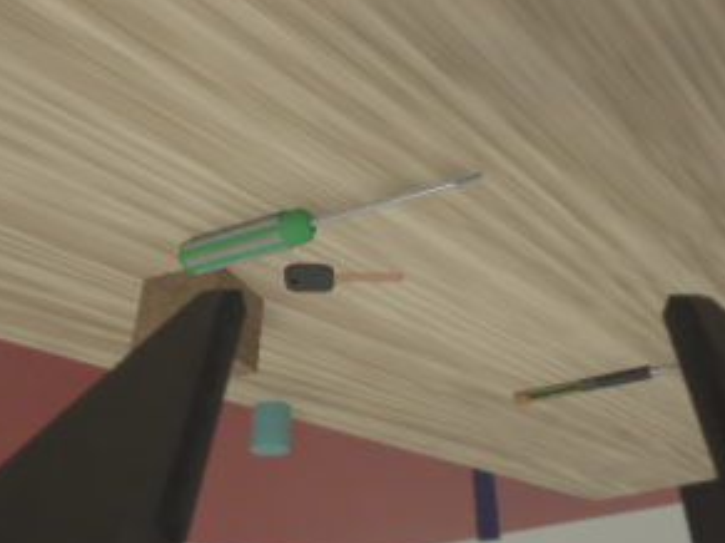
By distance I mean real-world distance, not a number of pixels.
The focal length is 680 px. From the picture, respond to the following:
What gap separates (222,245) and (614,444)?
42.5cm

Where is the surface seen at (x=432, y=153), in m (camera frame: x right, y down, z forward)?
(0.024, -0.041, 0.231)

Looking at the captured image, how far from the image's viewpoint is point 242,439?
2.844m

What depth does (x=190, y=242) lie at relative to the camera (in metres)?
0.270

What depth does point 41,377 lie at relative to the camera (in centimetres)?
221.9

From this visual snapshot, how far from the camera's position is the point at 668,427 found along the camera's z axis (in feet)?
1.699

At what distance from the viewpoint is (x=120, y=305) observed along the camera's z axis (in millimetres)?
330

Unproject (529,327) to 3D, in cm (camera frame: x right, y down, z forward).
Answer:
(8.9, 3.0, 35.5)

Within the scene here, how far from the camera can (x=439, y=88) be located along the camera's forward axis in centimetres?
20.4

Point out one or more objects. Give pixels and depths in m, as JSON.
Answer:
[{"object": "key", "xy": [327, 277], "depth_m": 0.301}, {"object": "cap", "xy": [270, 427], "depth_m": 0.441}, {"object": "screwdriver", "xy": [282, 230], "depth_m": 0.253}]

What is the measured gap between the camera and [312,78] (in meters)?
0.201

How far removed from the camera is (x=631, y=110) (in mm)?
211
